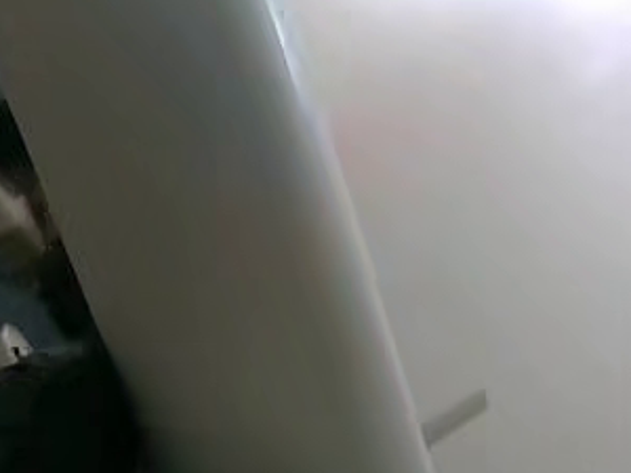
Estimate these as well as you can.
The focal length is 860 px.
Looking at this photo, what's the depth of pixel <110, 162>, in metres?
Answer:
About 0.076m
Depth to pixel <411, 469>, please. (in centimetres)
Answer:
About 8.6cm
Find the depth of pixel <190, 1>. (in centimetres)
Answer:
About 7.1cm
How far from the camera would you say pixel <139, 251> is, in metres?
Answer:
About 0.080m
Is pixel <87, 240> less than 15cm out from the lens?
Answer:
Yes
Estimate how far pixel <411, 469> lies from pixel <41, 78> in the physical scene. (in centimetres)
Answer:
About 5.1cm
